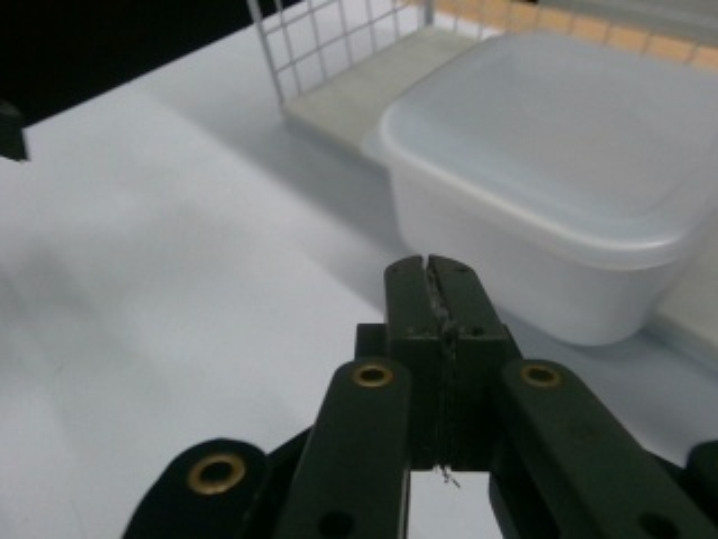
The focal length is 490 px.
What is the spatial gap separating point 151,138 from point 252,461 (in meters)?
0.36

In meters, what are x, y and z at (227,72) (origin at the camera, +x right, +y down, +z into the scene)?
(-0.112, -0.168, 0.423)

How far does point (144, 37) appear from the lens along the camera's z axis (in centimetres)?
52.8

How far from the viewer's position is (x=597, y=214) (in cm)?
14.8

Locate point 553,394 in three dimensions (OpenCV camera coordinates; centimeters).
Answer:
(2.7, 1.8, 6.7)

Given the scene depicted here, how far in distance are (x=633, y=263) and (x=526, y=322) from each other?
0.245 feet

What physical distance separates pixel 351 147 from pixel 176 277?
0.418 ft

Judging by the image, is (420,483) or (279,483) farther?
(420,483)

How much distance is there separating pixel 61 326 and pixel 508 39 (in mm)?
264

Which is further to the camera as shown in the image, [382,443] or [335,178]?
[335,178]

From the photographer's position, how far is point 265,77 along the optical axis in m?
0.41

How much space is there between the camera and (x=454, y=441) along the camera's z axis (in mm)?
79

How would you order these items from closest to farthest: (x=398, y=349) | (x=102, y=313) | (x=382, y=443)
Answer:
(x=382, y=443), (x=398, y=349), (x=102, y=313)

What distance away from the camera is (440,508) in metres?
0.17

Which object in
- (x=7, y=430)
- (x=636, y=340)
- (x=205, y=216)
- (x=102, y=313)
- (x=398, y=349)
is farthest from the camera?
(x=205, y=216)

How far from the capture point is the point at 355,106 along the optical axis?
0.33 metres

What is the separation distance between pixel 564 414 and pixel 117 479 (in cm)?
19.5

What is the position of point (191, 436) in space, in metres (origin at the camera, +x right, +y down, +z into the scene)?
(-0.069, 0.070, 0.207)

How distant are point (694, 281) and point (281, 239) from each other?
0.20m

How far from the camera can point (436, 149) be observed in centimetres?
17.9

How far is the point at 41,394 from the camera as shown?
0.23 metres

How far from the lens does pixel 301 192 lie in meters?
0.30

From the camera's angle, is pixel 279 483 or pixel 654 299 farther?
pixel 654 299
